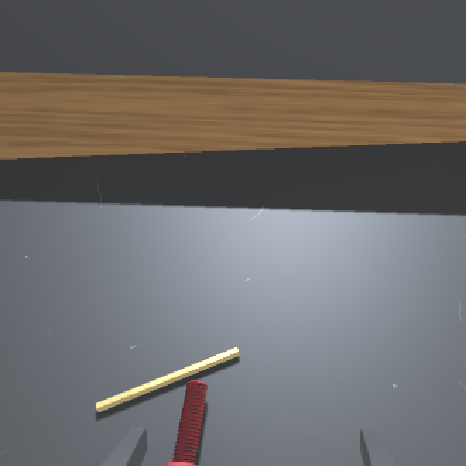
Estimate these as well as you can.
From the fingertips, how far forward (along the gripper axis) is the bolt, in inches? approximately 0.3 in
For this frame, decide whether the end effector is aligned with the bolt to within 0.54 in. no
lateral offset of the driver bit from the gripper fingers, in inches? left 1.4 in
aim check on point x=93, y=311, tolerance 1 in no
